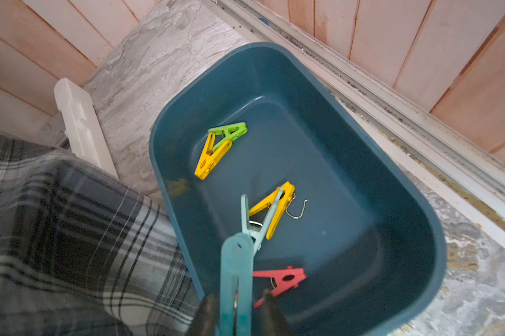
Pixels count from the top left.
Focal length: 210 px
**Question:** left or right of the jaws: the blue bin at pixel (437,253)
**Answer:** right

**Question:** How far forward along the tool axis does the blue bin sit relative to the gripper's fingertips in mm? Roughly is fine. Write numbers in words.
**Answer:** thirty-three millimetres

